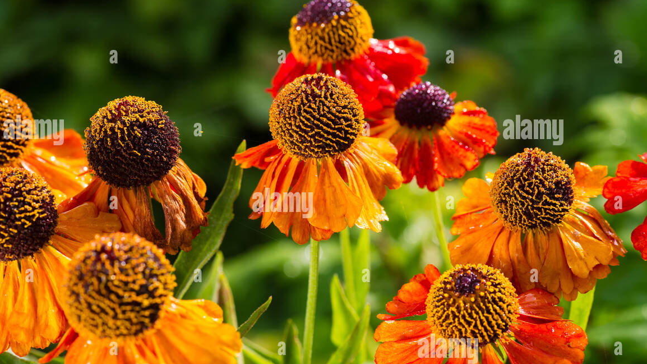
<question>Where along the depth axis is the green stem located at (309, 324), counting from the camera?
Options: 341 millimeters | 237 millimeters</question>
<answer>237 millimeters</answer>
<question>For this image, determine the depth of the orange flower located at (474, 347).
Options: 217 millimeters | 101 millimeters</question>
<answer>217 millimeters</answer>
